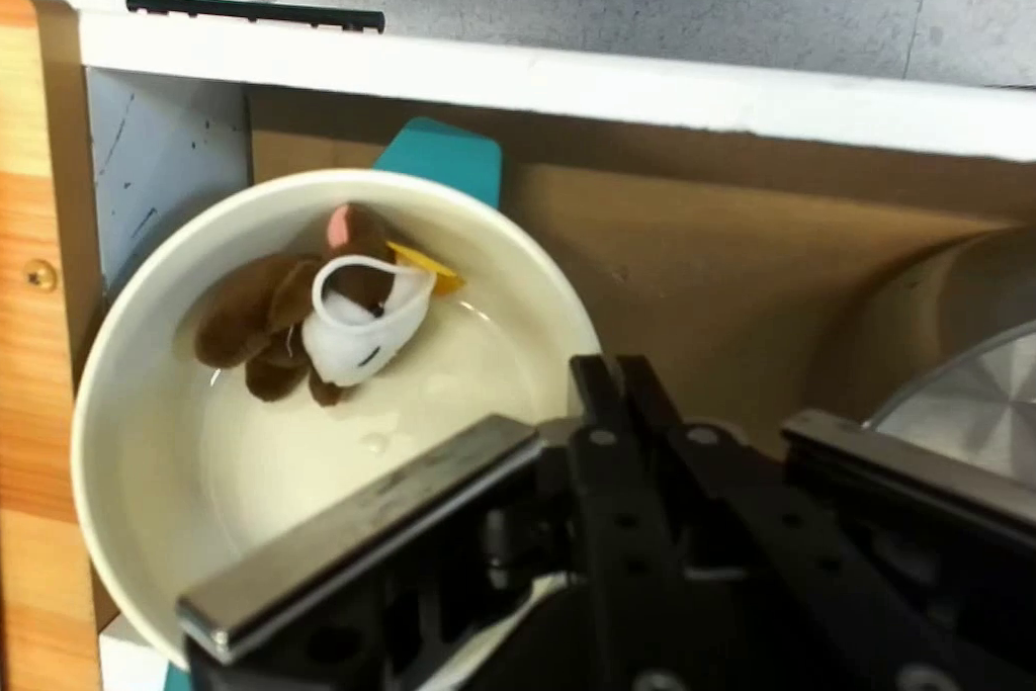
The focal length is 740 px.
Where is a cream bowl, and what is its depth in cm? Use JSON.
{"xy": [297, 480], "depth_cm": 22.4}
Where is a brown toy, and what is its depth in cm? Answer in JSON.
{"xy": [368, 332], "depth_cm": 19.4}
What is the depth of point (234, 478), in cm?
21.8
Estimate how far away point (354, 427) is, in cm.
22.9
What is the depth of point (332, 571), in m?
0.093
